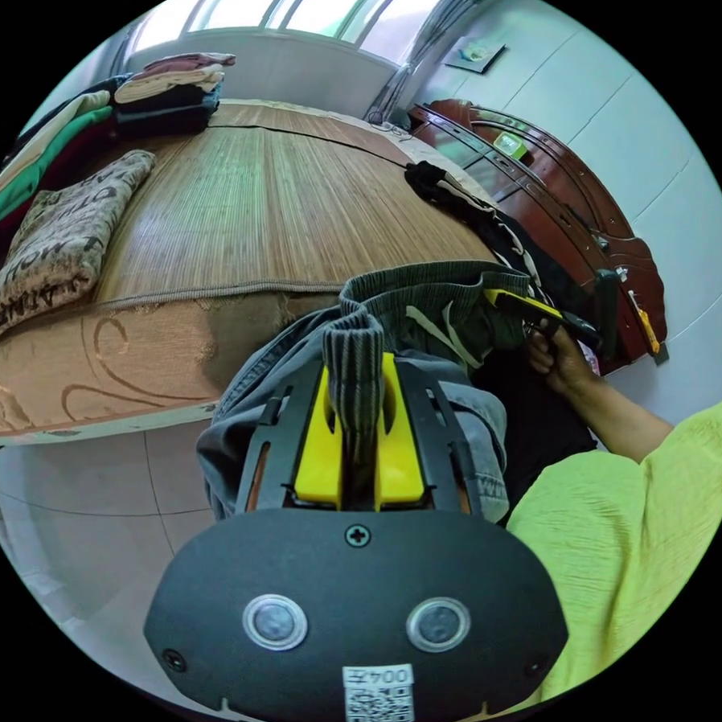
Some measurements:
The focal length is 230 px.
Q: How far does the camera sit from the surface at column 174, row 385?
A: about 236mm
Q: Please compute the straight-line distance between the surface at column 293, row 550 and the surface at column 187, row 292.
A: about 265mm
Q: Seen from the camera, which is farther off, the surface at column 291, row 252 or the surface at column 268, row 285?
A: the surface at column 291, row 252
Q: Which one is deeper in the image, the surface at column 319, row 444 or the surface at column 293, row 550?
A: the surface at column 319, row 444
